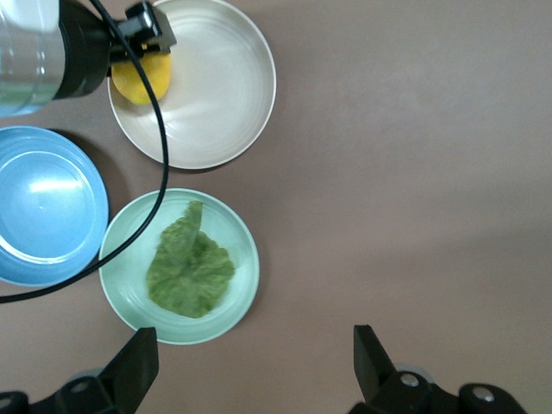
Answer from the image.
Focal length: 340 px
Operator: Estimate the true distance between pixel (x=500, y=60) and the mint plate located at (x=242, y=241). In centimetres, please. No need to be exact. Answer in JSON.
Robot: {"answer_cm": 38}
Operator: 20 cm: is the mint plate located at (x=242, y=241) farther than that from the camera? Answer in JSON.
Robot: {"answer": true}
Operator: Please estimate how far pixel (x=291, y=296) lies from pixel (x=5, y=244). In centimetres, please. No need to be exact. Answer in JSON.
Robot: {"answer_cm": 36}
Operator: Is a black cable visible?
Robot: Yes, on the left side.
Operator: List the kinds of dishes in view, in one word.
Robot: Plates
Operator: camera to pixel (x=517, y=52) distance pls
In centimetres, please. No need to be exact. Answer in JSON.
Robot: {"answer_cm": 40}
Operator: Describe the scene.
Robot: Three round dishes, one whitish, one blue and one mint green, sit on the left of a plain brownish surface. A green leaf lies on the mint one, and a yellow object is at the whitish one, next to a robot arm part. A black cable curves across the left side, and two dark gripper fingers show at the bottom.
